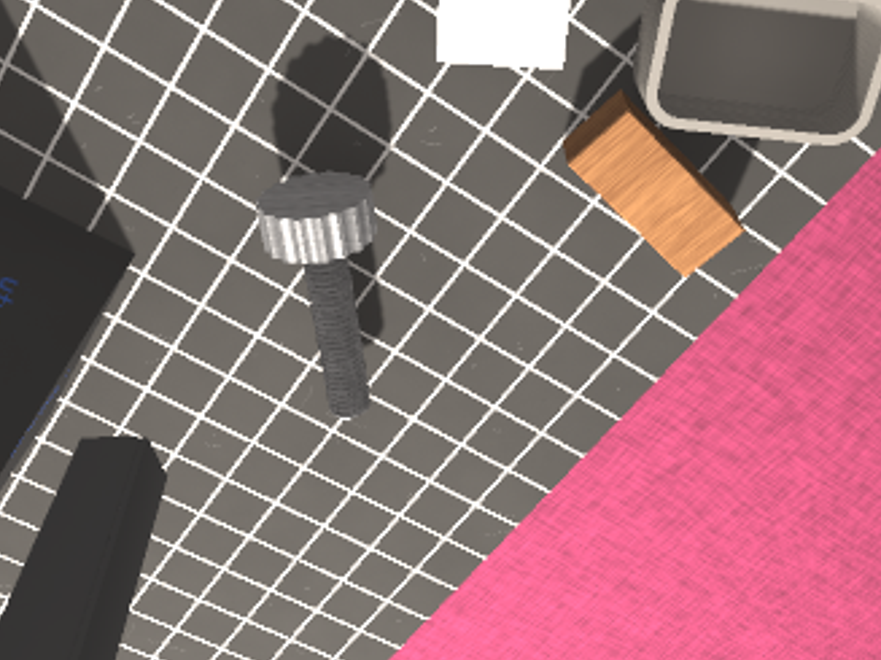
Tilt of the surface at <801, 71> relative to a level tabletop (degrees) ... 0
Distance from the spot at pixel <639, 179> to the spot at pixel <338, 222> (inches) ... 4.9
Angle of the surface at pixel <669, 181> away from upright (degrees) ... 89
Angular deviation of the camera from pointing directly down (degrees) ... 33
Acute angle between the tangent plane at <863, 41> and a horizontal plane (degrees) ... 89
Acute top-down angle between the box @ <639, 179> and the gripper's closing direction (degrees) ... 46
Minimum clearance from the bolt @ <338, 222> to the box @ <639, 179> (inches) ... 3.2
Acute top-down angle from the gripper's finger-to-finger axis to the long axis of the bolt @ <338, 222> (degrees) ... 87
